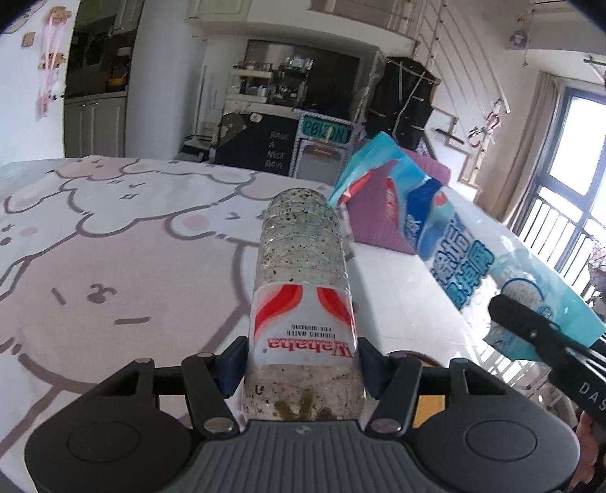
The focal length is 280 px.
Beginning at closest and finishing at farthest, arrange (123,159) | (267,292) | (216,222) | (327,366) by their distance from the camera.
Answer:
(327,366) < (267,292) < (216,222) < (123,159)

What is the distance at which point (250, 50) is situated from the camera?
1748 millimetres

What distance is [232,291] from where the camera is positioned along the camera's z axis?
289mm

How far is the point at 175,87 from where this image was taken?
1.654 m

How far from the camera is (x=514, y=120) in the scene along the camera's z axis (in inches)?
73.57

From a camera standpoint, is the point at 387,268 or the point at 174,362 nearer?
the point at 174,362

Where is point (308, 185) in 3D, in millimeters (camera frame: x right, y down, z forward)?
(14, -207, 620)

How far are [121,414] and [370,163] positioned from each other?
9.39 inches

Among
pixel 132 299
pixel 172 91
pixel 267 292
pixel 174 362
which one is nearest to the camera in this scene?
pixel 267 292

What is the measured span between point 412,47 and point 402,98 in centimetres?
42.0

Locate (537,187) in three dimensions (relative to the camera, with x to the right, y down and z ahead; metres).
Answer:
(2.330, -0.884, 1.960)

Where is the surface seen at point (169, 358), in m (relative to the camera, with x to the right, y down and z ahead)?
(-0.108, 0.067, 0.205)

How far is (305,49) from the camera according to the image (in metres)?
1.739

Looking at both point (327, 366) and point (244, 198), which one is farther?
point (244, 198)

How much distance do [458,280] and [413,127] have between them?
1959mm

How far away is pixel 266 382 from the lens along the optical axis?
0.109 m

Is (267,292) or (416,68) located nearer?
(267,292)

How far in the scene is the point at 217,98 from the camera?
2.000 metres

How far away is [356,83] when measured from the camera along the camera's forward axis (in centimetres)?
192.0

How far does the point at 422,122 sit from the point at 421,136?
0.111m

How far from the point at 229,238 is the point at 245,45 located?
2333mm

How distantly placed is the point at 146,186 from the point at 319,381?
1.715 feet

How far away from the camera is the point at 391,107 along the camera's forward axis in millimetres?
1618
